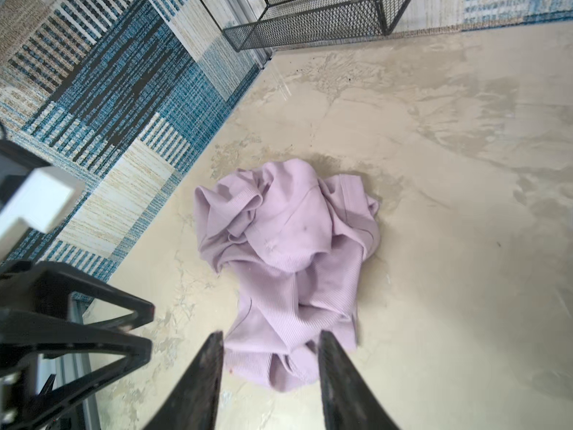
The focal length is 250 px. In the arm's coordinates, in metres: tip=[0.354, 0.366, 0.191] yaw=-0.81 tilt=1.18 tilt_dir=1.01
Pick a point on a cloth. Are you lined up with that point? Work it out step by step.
Cloth: at (288, 225)
Going straight down, the gripper lands at: (370, 378)
Offset right in the picture ~ -0.040 m
Offset up in the picture ~ 0.126 m
Picture right, in the arm's axes = (cos(yaw), sin(yaw)) = (cos(-0.81), sin(-0.81)) = (0.689, -0.724)
Picture up, in the arm's axes = (-sin(yaw), cos(yaw)) = (0.724, 0.689)
Move = offset right * picture right + offset up * picture up = -0.040 * (0.689, -0.724) + 0.126 * (0.724, 0.689) = (0.064, 0.116) m
New position = tip + move = (0.354, 0.366) + (0.064, 0.116) = (0.418, 0.482) m
Distance to move = sqrt(0.064**2 + 0.116**2) = 0.132 m
Lined up (within 0.02 m)? 0.132 >= 0.02, so no
